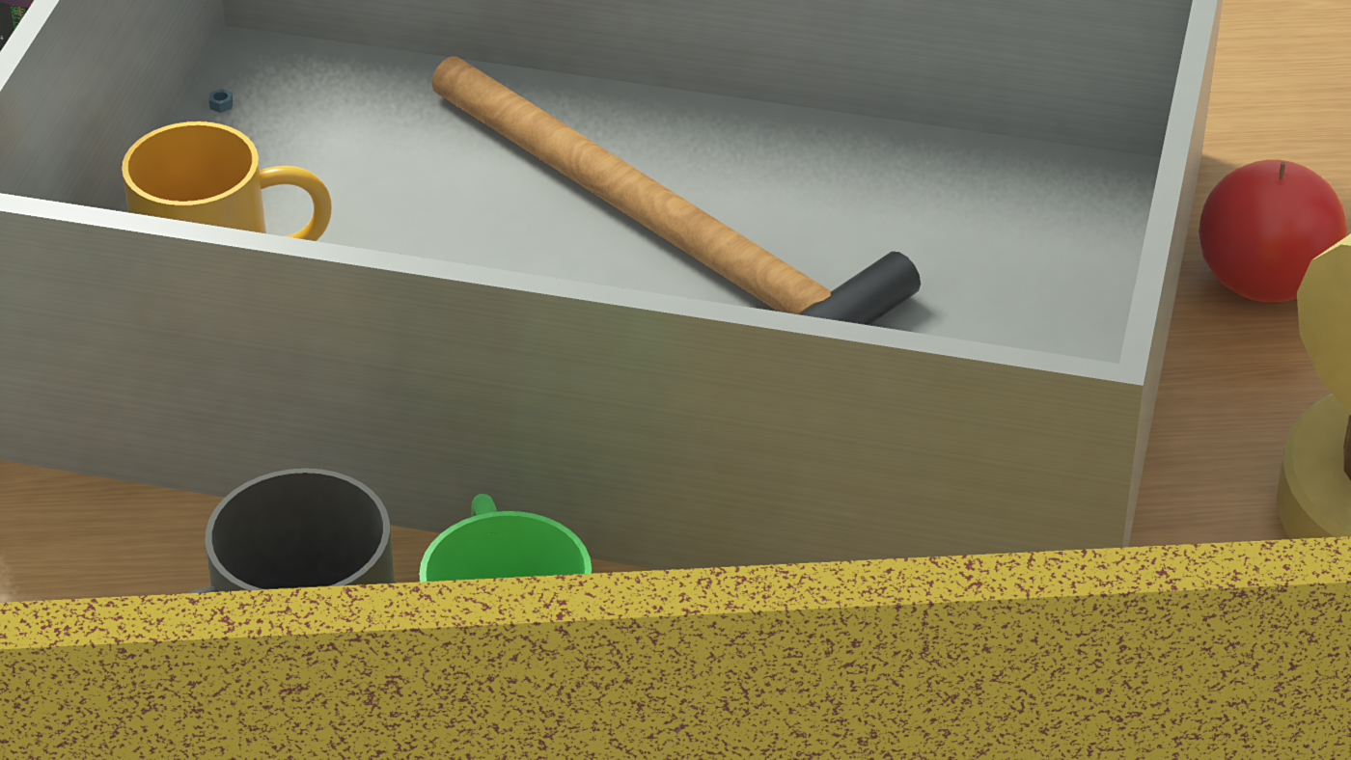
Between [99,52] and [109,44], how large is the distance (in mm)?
14

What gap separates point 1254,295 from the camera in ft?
5.783

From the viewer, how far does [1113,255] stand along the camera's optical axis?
181.1 centimetres

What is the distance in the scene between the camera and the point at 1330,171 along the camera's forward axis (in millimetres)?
1872

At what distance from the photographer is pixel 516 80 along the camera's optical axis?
6.338ft

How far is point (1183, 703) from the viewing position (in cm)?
105.0

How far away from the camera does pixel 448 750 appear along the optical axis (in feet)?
3.415

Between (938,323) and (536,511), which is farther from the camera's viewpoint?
(938,323)

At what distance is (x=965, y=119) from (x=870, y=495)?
1.290 feet

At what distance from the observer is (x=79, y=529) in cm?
165.4

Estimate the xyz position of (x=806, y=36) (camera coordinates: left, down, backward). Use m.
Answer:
(-0.075, -0.198, -1.879)

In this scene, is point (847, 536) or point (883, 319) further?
point (883, 319)

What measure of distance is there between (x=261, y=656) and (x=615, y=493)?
0.607 meters

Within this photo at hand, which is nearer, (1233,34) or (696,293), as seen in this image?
(696,293)

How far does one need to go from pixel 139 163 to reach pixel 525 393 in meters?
0.309

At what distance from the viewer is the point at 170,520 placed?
1.659 metres

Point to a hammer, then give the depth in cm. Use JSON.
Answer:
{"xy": [673, 209], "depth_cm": 180.2}

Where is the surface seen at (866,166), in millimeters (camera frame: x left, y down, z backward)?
(-109, -122, -1871)
